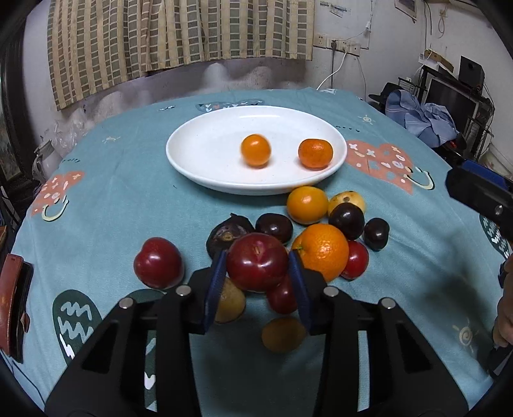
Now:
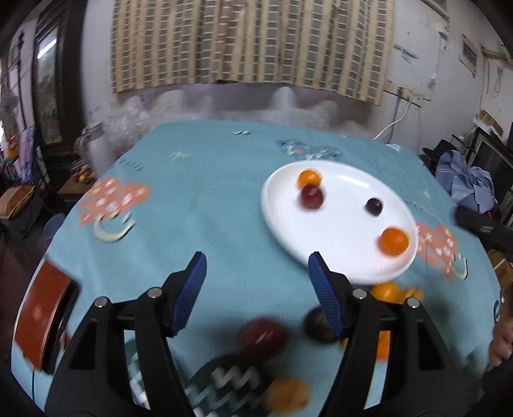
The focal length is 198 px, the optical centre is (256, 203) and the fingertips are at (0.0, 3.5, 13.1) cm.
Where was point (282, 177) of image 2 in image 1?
[190, 127]
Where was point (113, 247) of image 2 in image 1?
[52, 224]
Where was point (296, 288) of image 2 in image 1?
[201, 213]
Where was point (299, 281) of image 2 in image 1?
[204, 206]
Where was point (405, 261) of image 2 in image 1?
[330, 167]
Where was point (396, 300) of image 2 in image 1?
[323, 208]
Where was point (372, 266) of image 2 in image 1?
[292, 180]
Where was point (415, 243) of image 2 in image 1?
[343, 151]
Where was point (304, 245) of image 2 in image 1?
[209, 175]
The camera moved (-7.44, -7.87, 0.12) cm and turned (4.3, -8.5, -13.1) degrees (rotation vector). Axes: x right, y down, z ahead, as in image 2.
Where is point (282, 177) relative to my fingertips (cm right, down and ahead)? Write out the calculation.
In image 1: (190, 127)
Lens distortion: too large to triangulate
Estimated depth ≈ 32.1 cm
Right of the camera = (x - centre x) * depth / focal length = (282 - 256) * 32.1 / 198 = 4.2 cm
Down from the camera = (y - centre y) * depth / focal length = (177 - 203) * 32.1 / 198 = -4.2 cm
From the fingertips = (right, down, depth) - fingertips = (4.2, -4.2, 32.1) - (0.0, 3.5, 13.1) = (4.2, -7.7, 19.0) cm
Would the fingertips close on that exact spot? no
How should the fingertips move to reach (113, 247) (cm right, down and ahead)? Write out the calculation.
In image 1: (52, 224)
Lens distortion: too large to triangulate
Estimated depth ≈ 20.7 cm
Right of the camera ≈ -19.1 cm
Down from the camera ≈ 5.8 cm
From the fingertips = (right, down, depth) - fingertips = (-19.1, 5.8, 20.7) - (0.0, 3.5, 13.1) = (-19.1, 2.3, 7.6) cm
Would the fingertips close on that exact spot? no
